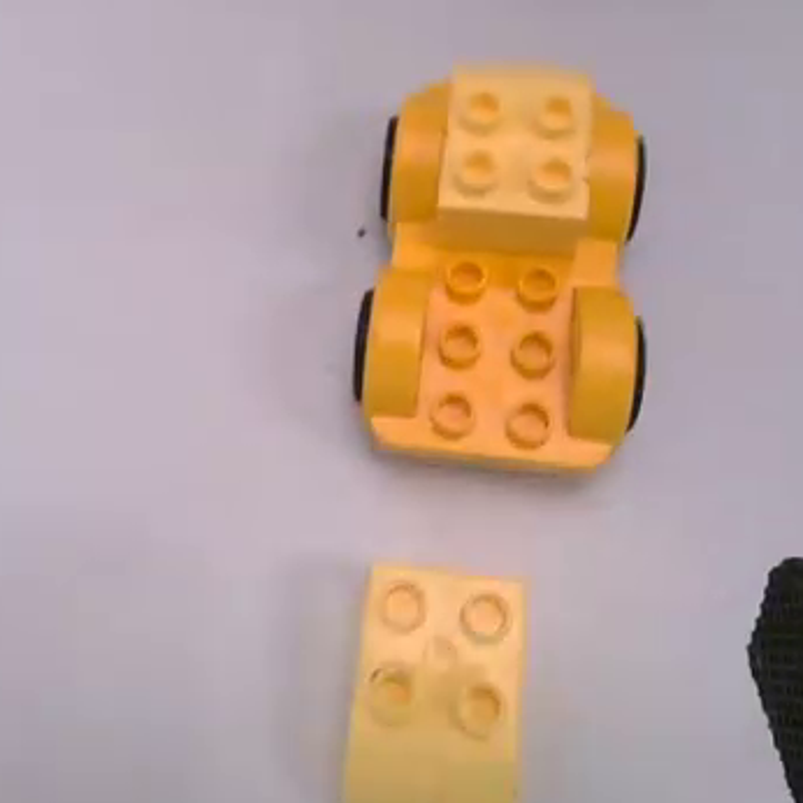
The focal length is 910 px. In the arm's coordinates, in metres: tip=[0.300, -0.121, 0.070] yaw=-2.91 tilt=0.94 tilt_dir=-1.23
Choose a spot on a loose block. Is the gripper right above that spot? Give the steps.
Loose block: at (437, 722)
Spot straight below the gripper: (391, 678)
Gap right in the picture ≈ 0.008 m
Gap up in the picture ≈ -0.008 m
Picture right, in the arm's axes = (cos(yaw), sin(yaw)) = (cos(-2.91), sin(-2.91)) = (-0.973, -0.230)
Picture up, in the arm's axes = (-sin(yaw), cos(yaw)) = (0.230, -0.973)
Move = gap right × picture right + gap up × picture up = 0.008 × (-0.973, -0.230) + (-0.008) × (0.230, -0.973) = (-0.010, 0.006) m
Goal = tip + move = (0.300, -0.121) + (-0.010, 0.006) = (0.290, -0.115) m
Distance to move = √((-0.010)² + 0.006²) = 0.012 m
Lined up (within 0.02 m)? 0.012 < 0.02, so yes
